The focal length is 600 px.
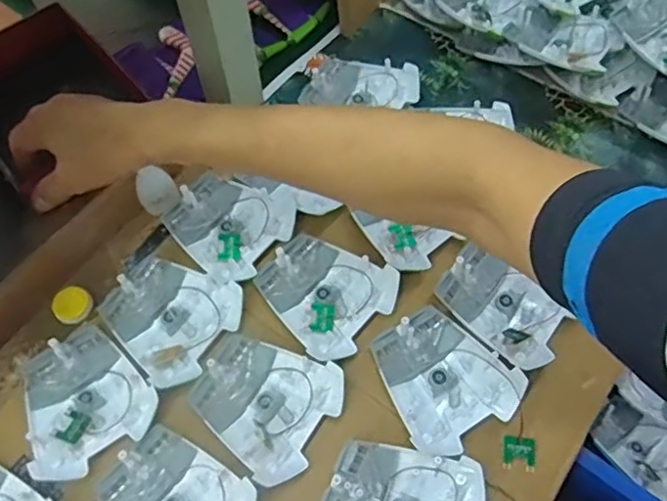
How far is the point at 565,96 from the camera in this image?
0.627m

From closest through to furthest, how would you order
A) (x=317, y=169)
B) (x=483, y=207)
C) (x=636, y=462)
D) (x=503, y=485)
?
1. (x=483, y=207)
2. (x=317, y=169)
3. (x=503, y=485)
4. (x=636, y=462)

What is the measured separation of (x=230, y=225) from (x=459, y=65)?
310 mm

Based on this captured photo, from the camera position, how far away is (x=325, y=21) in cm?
68.3

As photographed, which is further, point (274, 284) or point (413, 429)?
point (274, 284)

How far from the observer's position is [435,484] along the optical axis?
44.6 centimetres

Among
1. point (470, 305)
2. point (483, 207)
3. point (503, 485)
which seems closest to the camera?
point (483, 207)

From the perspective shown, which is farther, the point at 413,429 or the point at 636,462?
the point at 636,462

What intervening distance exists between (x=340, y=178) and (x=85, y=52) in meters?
0.339

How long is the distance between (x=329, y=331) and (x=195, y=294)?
4.84 inches

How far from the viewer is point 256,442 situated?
1.496 feet

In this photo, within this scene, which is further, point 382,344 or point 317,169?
point 382,344

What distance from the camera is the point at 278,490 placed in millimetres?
443

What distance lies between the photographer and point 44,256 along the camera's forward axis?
50.4 centimetres

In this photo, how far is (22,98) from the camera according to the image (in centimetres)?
56.9

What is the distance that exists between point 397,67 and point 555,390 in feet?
1.150

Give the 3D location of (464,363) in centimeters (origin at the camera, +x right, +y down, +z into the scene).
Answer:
(10.7, 9.2, 48.8)

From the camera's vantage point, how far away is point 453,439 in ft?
1.496

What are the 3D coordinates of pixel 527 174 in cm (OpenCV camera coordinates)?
(10.5, -4.1, 32.3)

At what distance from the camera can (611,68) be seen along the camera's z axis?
625 millimetres

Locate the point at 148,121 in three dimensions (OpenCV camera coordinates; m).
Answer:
(-0.130, -0.090, 0.419)

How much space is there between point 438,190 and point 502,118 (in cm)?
26.4

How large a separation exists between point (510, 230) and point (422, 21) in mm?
419
